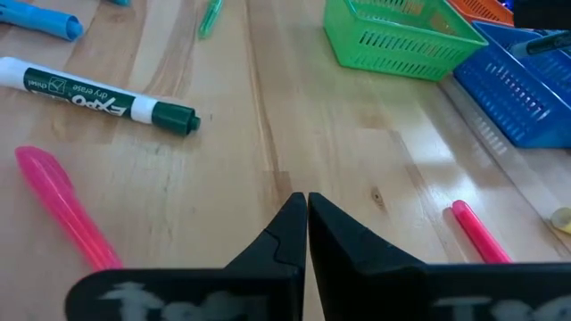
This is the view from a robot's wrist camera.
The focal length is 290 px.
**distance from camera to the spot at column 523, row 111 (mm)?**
Roughly 273 millimetres.

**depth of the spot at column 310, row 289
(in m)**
0.15 metres, roughly.

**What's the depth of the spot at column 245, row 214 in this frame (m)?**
Roughly 0.17 metres.

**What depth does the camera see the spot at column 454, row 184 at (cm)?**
It's roughly 23 centimetres from the lens.

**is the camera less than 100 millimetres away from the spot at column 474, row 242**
no

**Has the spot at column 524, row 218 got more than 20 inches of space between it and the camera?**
no

